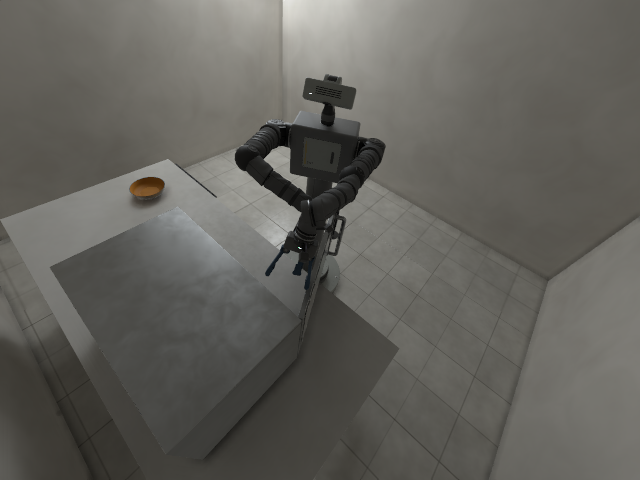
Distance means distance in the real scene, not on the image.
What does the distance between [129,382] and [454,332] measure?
207.5cm

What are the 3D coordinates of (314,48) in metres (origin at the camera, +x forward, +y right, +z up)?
(2.817, -0.059, 2.043)

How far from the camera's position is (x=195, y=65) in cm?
248.8

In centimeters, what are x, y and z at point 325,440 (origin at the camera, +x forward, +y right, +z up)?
(91.4, 1.9, -69.4)

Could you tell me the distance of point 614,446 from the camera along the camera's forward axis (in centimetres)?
100.0

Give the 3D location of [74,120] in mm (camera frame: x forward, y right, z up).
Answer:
(2058, -1913, 931)

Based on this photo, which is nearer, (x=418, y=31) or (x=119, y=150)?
(x=418, y=31)

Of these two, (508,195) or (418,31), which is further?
(508,195)

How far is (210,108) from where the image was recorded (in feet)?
9.29

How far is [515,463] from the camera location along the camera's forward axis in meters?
1.38

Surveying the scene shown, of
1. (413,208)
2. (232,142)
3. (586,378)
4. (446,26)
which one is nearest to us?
(586,378)

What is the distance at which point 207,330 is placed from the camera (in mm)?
763

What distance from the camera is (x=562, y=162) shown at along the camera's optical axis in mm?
1969

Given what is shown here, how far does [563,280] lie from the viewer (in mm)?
2224

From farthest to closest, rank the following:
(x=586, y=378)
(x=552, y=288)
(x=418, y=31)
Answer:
(x=552, y=288)
(x=418, y=31)
(x=586, y=378)

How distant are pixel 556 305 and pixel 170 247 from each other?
266.9 cm

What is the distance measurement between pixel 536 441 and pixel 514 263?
1.67 m

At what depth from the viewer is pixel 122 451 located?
138.6cm

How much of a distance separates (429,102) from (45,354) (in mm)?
3381

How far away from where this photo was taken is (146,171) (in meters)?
1.75

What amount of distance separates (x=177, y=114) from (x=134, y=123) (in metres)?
0.40

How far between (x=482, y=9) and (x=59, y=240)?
2.95 meters

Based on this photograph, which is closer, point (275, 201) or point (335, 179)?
point (335, 179)
